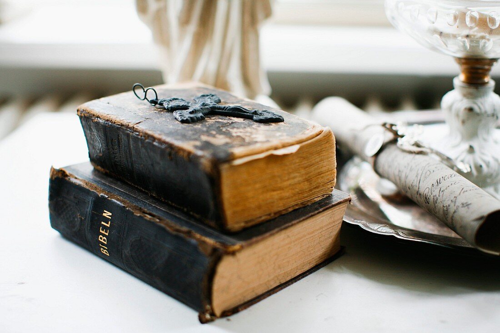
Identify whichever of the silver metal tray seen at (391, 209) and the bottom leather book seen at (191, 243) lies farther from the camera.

Probably the silver metal tray.

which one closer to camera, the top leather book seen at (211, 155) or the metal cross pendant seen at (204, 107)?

It looks like the top leather book is nearer.

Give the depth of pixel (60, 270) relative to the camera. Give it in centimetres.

Somewhere near 53.7 cm.

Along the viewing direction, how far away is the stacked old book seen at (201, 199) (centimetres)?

48.9 cm, roughly.

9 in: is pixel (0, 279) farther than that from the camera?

Yes

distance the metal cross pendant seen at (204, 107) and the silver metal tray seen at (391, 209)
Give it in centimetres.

approx 16.4 cm

